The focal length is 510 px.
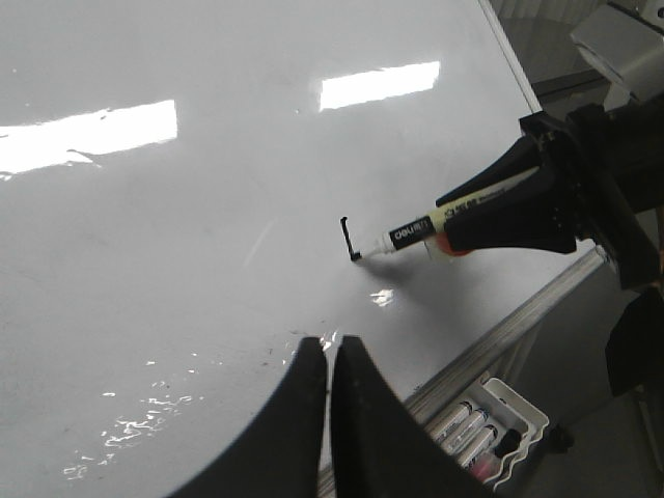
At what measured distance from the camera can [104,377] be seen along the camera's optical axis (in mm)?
215

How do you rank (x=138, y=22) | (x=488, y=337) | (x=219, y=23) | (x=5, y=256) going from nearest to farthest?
(x=5, y=256) → (x=138, y=22) → (x=219, y=23) → (x=488, y=337)

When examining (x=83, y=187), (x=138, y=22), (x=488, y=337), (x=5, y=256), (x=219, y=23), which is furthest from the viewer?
(x=488, y=337)

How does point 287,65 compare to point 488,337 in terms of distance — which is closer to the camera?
point 287,65

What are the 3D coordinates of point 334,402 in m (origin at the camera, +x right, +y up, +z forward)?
(0.000, -0.033, 0.097)

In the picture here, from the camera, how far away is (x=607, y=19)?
0.882 feet

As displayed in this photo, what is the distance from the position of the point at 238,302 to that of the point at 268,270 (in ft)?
0.09

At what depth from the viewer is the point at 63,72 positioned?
243 millimetres

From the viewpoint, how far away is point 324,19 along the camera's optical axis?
38.4 centimetres

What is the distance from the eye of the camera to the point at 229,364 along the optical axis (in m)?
0.25

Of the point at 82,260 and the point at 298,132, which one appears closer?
the point at 82,260

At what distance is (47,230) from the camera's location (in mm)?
218

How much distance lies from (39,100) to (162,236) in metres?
0.08

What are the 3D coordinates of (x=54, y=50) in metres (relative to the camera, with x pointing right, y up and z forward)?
(-0.131, 0.084, 0.244)

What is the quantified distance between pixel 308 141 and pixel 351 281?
0.09m

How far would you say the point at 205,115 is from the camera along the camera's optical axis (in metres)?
0.28

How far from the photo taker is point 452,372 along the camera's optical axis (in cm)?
35.6

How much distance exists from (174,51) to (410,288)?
8.08 inches

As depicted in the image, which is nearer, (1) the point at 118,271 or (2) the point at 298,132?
(1) the point at 118,271

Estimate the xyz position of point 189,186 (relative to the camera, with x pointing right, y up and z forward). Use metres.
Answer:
(-0.074, 0.022, 0.264)

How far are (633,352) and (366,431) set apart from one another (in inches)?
44.95

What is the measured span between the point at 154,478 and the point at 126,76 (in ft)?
0.62

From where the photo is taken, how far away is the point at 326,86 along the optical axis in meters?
0.35
